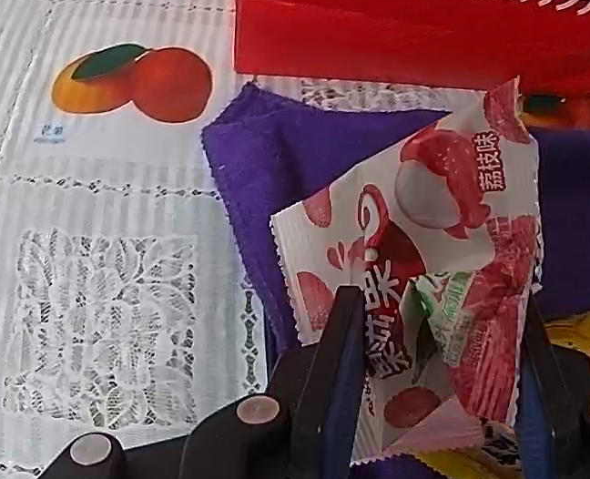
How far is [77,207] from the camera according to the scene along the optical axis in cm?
23.4

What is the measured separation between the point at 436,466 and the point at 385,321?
0.107 metres

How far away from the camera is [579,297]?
0.779 ft

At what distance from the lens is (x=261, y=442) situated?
7.8 cm

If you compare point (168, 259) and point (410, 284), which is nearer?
point (410, 284)

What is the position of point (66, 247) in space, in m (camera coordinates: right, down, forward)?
(-0.098, 0.006, 0.226)

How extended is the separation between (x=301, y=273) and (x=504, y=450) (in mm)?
108

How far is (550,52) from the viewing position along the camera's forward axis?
0.823ft

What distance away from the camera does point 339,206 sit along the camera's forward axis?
0.131 meters

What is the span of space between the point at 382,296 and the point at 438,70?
18.8 centimetres

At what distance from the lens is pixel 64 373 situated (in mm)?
204

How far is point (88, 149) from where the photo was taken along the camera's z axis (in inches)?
9.71

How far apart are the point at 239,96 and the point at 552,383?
207 mm

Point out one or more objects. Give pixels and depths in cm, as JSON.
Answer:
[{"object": "lychee jelly packet", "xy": [415, 249], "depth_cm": 11.0}]

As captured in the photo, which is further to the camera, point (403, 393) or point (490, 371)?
point (403, 393)

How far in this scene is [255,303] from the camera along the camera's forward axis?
22.5 cm

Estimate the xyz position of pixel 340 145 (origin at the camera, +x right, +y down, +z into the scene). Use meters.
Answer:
(0.018, -0.038, 0.227)

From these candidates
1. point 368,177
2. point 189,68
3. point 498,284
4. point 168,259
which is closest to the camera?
point 498,284
